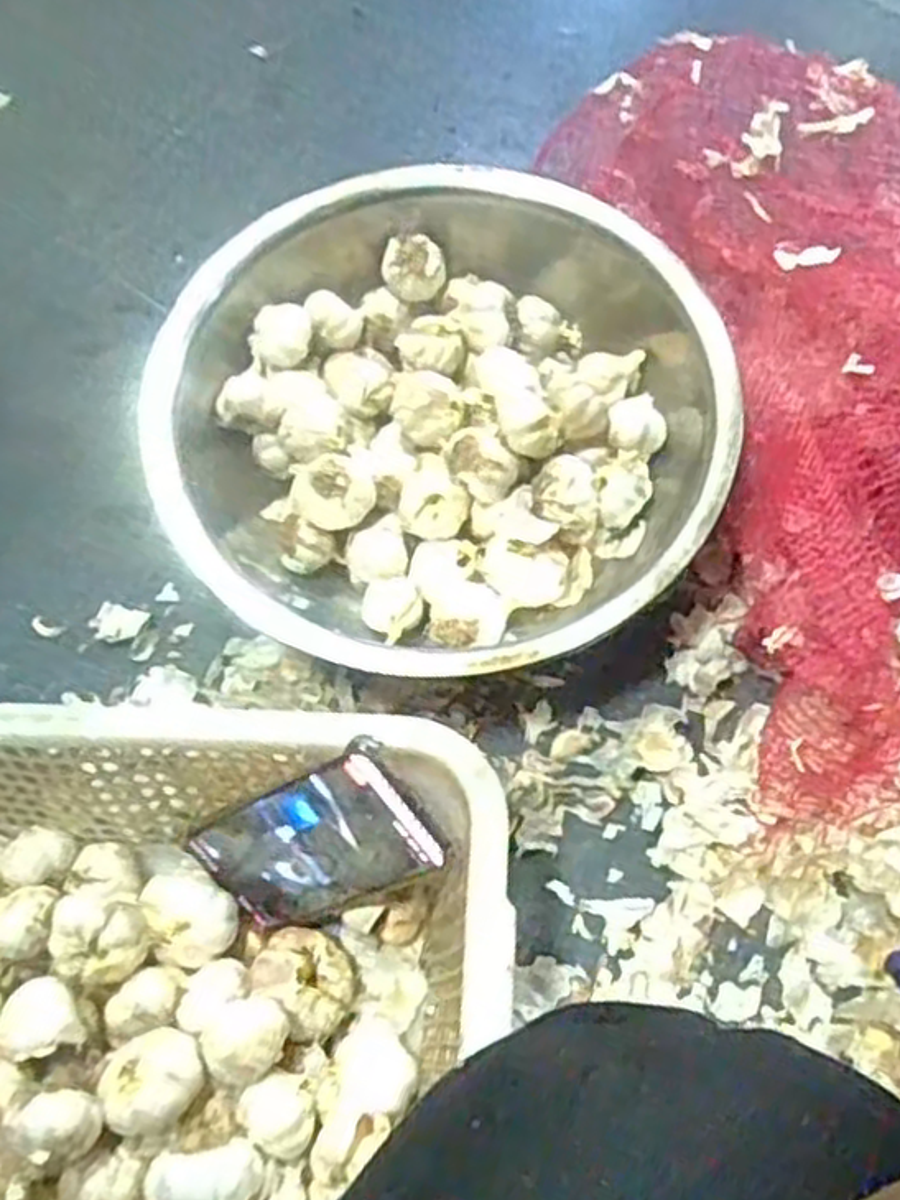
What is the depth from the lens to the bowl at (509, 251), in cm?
67.6
